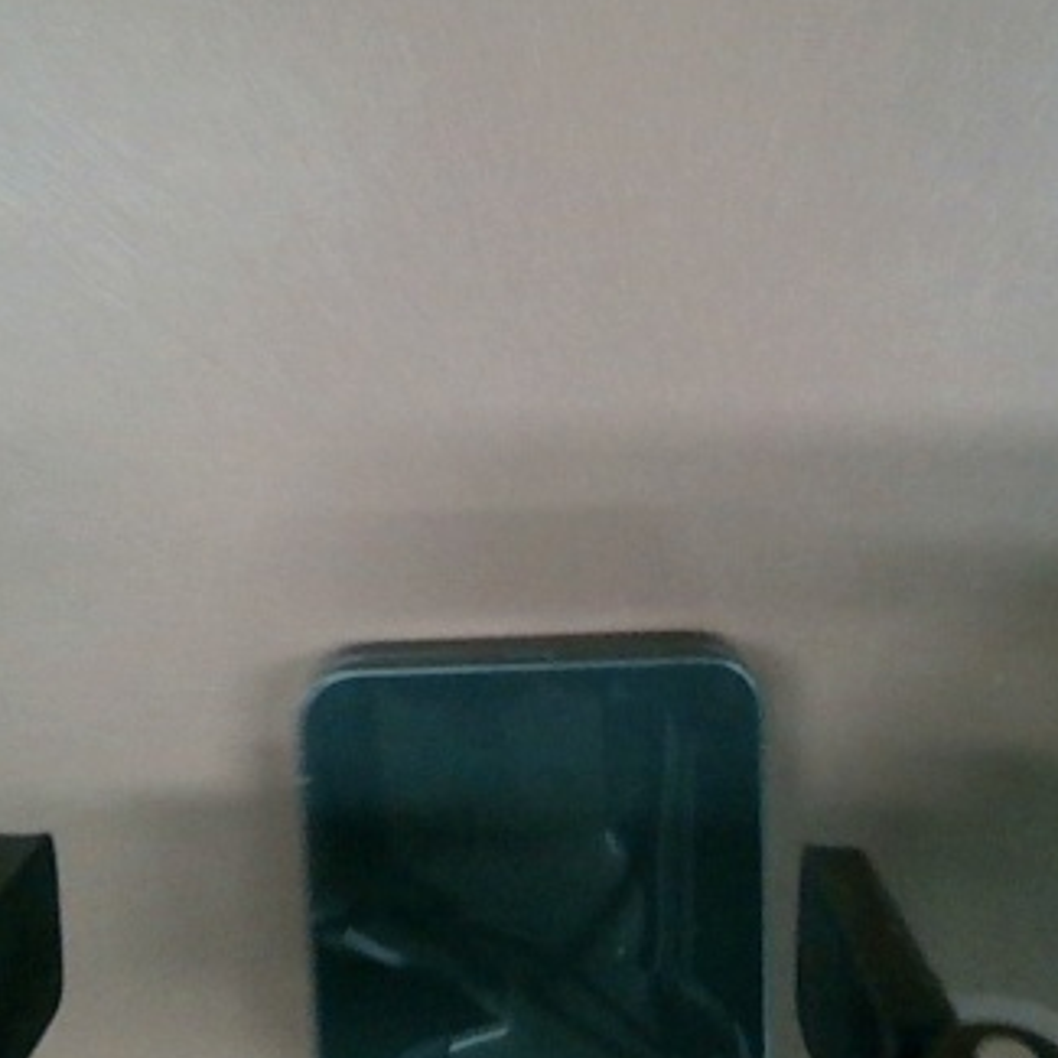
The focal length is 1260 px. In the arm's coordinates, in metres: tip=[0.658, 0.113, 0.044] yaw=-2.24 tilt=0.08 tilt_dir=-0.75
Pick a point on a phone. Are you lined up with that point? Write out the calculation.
Phone: pixel (538, 893)
Spot straight below the gripper: (450, 784)
Gap right in the picture ≈ 0.013 m
Gap up in the picture ≈ -0.019 m
Picture right, in the arm's axes = (cos(yaw), sin(yaw)) = (cos(-2.24), sin(-2.24)) = (-0.620, -0.784)
Picture up, in the arm's axes = (-sin(yaw), cos(yaw)) = (0.784, -0.620)
Move = gap right * picture right + gap up * picture up = 0.013 * (-0.620, -0.784) + (-0.019) * (0.784, -0.620) = (-0.023, 0.002) m
New position = tip + move = (0.658, 0.113) + (-0.023, 0.002) = (0.635, 0.115) m
Length of the move = sqrt((-0.023)^2 + 0.002^2) = 0.023 m
Lined up (within 0.02 m)? 0.023 >= 0.02, so no
